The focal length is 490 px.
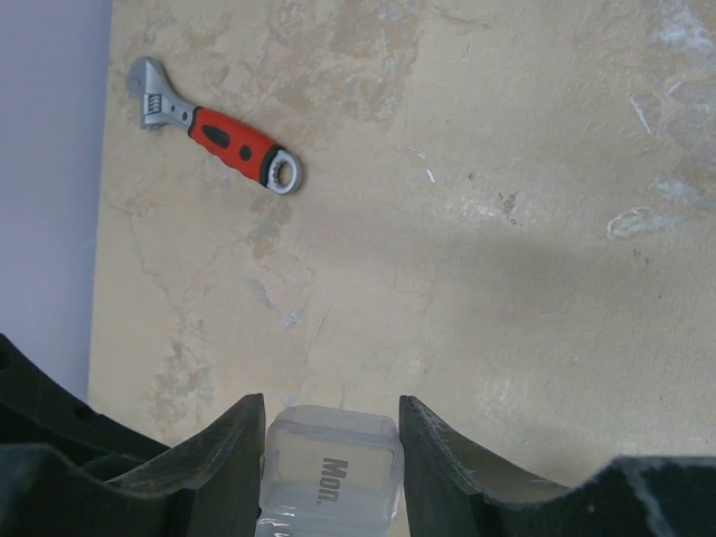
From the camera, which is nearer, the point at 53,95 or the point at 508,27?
the point at 508,27

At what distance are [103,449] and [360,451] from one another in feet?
0.29

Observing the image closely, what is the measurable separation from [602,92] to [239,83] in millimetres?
279

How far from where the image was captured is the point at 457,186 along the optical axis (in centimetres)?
29.5

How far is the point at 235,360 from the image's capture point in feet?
1.41

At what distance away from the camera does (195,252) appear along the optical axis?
0.46 m

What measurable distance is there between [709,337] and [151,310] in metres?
0.47

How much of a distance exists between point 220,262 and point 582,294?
29.8 centimetres

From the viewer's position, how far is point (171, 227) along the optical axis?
474 millimetres

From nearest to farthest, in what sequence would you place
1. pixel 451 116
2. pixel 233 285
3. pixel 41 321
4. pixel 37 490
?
1. pixel 37 490
2. pixel 451 116
3. pixel 233 285
4. pixel 41 321

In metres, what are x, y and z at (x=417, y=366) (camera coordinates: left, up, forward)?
(-0.039, -0.064, 0.319)

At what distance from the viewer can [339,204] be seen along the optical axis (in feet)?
1.15

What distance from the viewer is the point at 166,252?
0.48m

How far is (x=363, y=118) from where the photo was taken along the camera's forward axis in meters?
0.33

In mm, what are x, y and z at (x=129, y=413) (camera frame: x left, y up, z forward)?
(266, -168, 550)

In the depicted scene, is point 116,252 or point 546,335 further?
point 116,252

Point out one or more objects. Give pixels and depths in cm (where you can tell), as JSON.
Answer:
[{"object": "red-handled wrench", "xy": [217, 140], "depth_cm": 40.1}, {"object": "small clear container", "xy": [331, 476]}]

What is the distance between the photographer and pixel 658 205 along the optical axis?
235 mm
